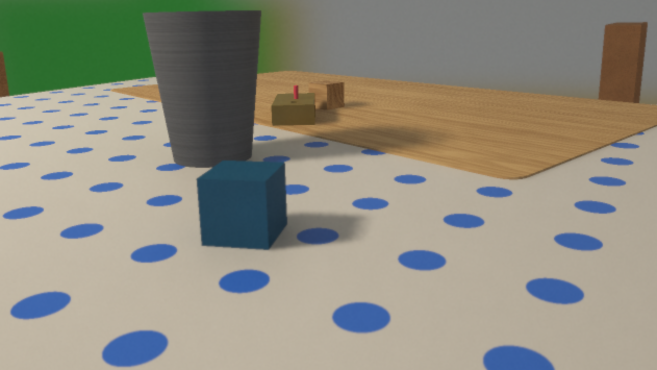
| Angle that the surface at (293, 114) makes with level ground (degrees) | 90 |
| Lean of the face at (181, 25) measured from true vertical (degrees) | 7 |
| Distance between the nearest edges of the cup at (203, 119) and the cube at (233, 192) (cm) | 10.9 |
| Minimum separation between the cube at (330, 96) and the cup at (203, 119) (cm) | 18.5 |
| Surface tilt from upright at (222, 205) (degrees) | 0 |
